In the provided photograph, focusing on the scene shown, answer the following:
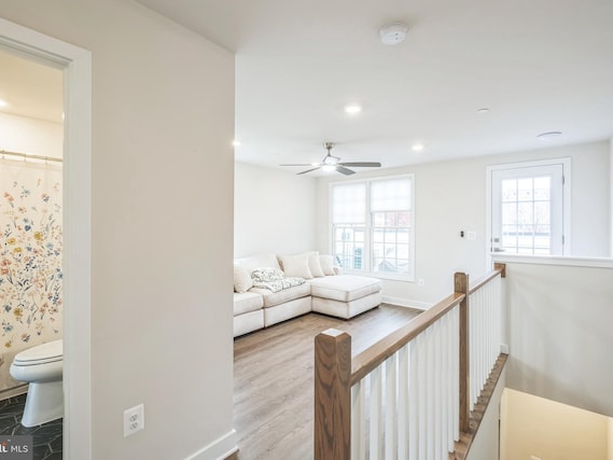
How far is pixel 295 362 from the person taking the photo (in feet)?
10.6

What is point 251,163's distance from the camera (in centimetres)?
547

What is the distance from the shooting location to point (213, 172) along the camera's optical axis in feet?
6.14

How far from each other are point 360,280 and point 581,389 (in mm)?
2911

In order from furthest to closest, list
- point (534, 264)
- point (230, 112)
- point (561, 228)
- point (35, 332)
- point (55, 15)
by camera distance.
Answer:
point (561, 228) > point (534, 264) > point (35, 332) > point (230, 112) > point (55, 15)

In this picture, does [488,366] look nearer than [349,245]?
Yes

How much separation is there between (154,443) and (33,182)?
2.48 meters

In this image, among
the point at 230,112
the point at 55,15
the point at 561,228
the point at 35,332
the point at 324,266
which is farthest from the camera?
the point at 324,266

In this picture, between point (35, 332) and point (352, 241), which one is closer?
point (35, 332)

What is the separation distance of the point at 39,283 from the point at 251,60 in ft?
8.70

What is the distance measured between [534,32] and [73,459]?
311 cm

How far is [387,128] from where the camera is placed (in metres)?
3.53

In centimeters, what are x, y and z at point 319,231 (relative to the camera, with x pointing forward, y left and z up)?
(689, -28, -3)

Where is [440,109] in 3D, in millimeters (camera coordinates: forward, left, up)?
(2939, -1233, 1114)

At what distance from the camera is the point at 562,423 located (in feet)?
13.4

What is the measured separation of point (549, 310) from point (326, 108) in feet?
9.70

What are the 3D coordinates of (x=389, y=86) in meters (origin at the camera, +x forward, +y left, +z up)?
(2.47, -0.64, 1.11)

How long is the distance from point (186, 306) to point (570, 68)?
9.66 feet

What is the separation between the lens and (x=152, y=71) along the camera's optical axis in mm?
1584

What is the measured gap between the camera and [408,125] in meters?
3.42

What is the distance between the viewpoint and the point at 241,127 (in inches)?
137

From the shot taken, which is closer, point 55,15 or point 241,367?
point 55,15

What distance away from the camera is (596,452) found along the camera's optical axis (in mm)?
3849
